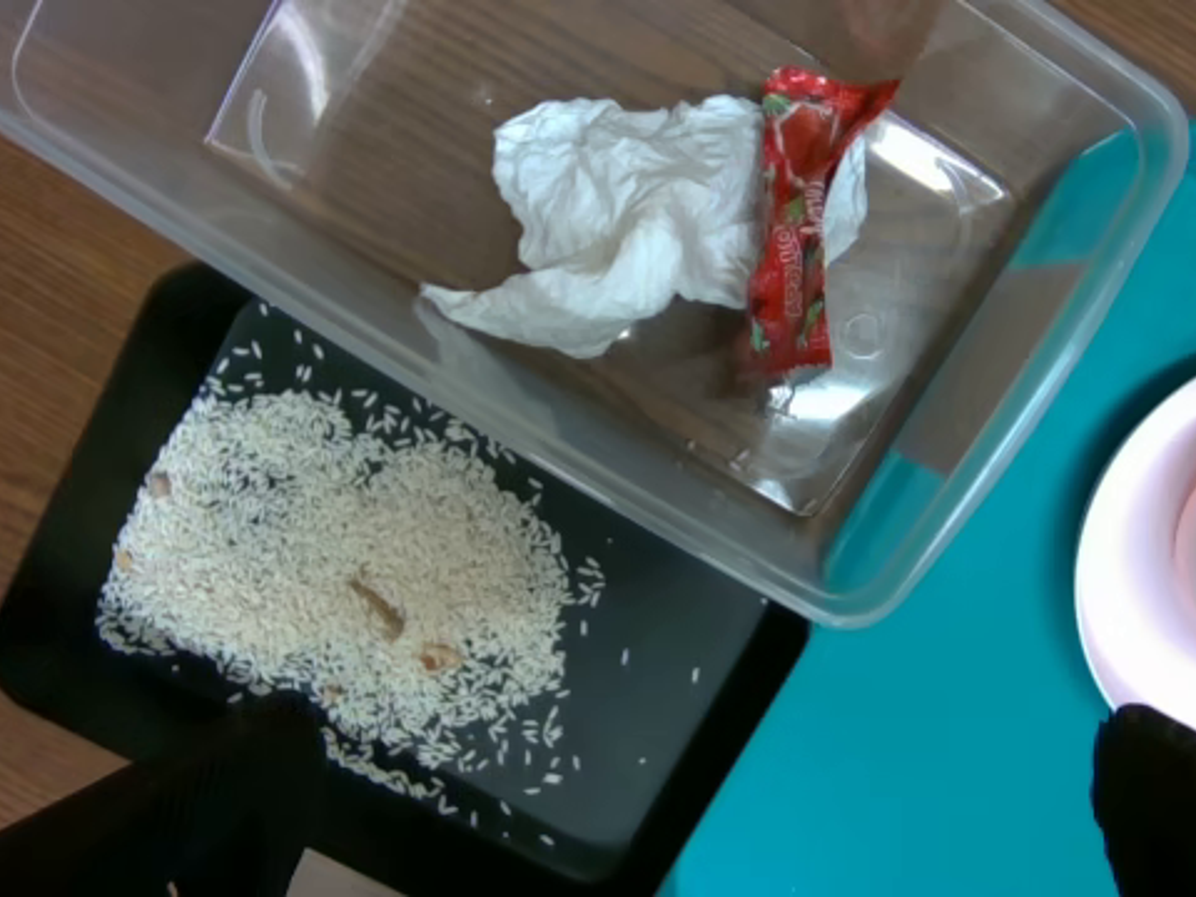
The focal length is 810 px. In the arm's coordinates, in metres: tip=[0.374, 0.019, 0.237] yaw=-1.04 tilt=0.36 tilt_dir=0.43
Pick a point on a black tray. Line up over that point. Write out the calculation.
Black tray: pixel (678, 614)
Going straight down, the gripper lands at: (690, 509)
Error right in the image ≈ -0.004 m
Error up in the image ≈ -0.059 m
Image right, in the arm's axes = (cos(yaw), sin(yaw)) = (cos(-1.04), sin(-1.04)) = (0.506, -0.862)
Image up, in the arm's axes = (-sin(yaw), cos(yaw)) = (0.862, 0.506)
Move = error right × image right + error up × image up = -0.004 × (0.506, -0.862) + (-0.059) × (0.862, 0.506) = (-0.053, -0.026) m
Target = tip + move = (0.374, 0.019) + (-0.053, -0.026) = (0.321, -0.007) m
Length of the move = √((-0.053)² + (-0.026)²) = 0.059 m
Lined up before moving (within 0.02 m)? 0.059 ≥ 0.02, so no
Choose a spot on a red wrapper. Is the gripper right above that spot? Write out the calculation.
Red wrapper: pixel (823, 110)
Going straight down, the gripper lands at: (690, 509)
Error right in the image ≈ 0.048 m
Error up in the image ≈ 0.140 m
Image right, in the arm's axes = (cos(yaw), sin(yaw)) = (cos(-1.04), sin(-1.04)) = (0.506, -0.862)
Image up, in the arm's axes = (-sin(yaw), cos(yaw)) = (0.862, 0.506)
Move = error right × image right + error up × image up = 0.048 × (0.506, -0.862) + 0.140 × (0.862, 0.506) = (0.145, 0.029) m
Target = tip + move = (0.374, 0.019) + (0.145, 0.029) = (0.519, 0.048) m
Length of the move = √(0.145² + 0.029²) = 0.148 m
Lined up (within 0.02 m)? 0.148 ≥ 0.02, so no
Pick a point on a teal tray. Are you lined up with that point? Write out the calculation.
Teal tray: pixel (905, 786)
Going straight down, the gripper lands at: (690, 509)
Error right in the image ≈ 0.097 m
Error up in the image ≈ -0.137 m
Image right, in the arm's axes = (cos(yaw), sin(yaw)) = (cos(-1.04), sin(-1.04)) = (0.506, -0.862)
Image up, in the arm's axes = (-sin(yaw), cos(yaw)) = (0.862, 0.506)
Move = error right × image right + error up × image up = 0.097 × (0.506, -0.862) + (-0.137) × (0.862, 0.506) = (-0.069, -0.153) m
Target = tip + move = (0.374, 0.019) + (-0.069, -0.153) = (0.305, -0.134) m
Length of the move = √((-0.069)² + (-0.153)²) = 0.168 m
Lined up (within 0.02 m)? 0.168 ≥ 0.02, so no
